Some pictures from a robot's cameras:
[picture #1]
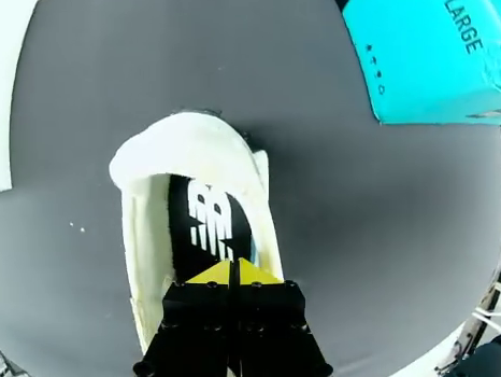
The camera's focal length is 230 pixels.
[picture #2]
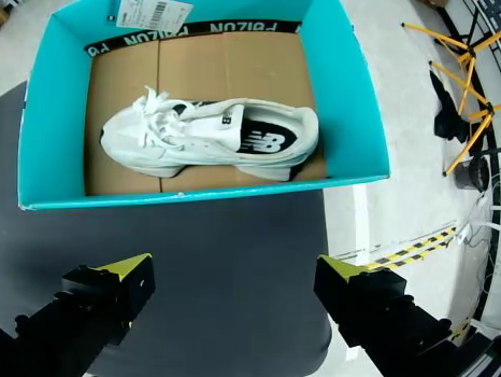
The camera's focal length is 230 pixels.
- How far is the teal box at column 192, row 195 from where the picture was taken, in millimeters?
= 174
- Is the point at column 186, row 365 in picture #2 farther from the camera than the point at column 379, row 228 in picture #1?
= Yes.
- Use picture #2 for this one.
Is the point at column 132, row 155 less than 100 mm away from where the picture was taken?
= No.
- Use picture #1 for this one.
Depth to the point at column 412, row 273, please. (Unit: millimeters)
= 208
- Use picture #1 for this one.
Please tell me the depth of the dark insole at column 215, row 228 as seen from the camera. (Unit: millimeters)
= 134
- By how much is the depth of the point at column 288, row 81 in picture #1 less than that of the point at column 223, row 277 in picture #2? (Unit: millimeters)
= 150
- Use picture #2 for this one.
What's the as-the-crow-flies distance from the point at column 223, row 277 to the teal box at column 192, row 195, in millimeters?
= 204
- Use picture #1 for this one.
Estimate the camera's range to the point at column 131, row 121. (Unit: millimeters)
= 170
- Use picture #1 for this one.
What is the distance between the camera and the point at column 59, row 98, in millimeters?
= 160
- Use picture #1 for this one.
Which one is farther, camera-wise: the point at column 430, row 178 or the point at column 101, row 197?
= point at column 430, row 178
